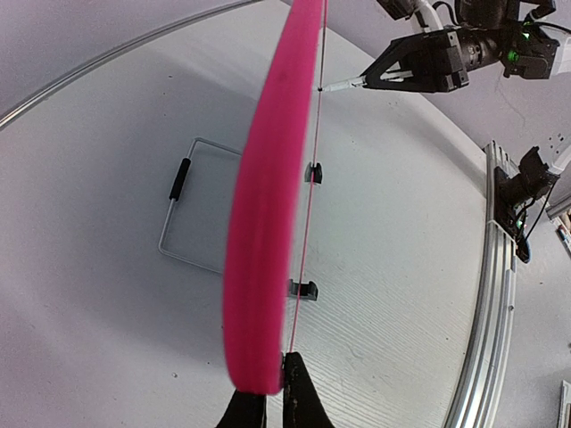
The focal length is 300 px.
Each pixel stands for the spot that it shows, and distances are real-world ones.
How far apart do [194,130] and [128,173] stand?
10.6cm

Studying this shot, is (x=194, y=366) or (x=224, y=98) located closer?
(x=194, y=366)

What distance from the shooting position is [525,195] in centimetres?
51.0

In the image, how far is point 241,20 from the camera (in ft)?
1.85

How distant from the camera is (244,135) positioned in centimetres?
40.3

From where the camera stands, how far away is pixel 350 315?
1.077 ft

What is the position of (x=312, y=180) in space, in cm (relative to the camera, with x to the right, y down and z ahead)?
(4.7, -3.7, 40.4)

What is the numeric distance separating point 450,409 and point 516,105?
2.273 feet

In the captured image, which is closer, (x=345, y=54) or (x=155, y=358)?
(x=155, y=358)

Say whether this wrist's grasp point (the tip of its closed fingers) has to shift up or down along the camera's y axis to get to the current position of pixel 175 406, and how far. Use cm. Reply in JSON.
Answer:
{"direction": "down", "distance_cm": 12.8}

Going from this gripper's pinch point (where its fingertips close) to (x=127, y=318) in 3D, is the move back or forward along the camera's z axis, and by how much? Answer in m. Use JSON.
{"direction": "forward", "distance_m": 0.157}

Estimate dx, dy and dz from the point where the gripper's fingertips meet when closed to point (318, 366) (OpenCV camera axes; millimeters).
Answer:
(43, 115, 194)

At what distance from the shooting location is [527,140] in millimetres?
602

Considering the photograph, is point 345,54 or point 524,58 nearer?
point 524,58

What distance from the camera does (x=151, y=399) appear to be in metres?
0.22

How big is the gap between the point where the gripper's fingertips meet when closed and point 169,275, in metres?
0.22

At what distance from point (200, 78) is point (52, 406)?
0.47 m

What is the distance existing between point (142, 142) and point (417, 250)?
406 millimetres

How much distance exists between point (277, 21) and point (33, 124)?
0.55m

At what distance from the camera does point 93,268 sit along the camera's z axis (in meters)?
0.26

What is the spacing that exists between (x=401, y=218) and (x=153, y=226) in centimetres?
34.0

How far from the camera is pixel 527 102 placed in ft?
1.78

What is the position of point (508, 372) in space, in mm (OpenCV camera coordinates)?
(390, 276, 357)

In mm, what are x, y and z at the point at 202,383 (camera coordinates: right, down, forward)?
(-71, 163, 245)

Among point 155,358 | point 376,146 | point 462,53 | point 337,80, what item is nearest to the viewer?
point 155,358

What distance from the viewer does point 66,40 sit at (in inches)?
12.95

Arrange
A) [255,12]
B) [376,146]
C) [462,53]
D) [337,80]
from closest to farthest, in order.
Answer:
[462,53], [376,146], [337,80], [255,12]
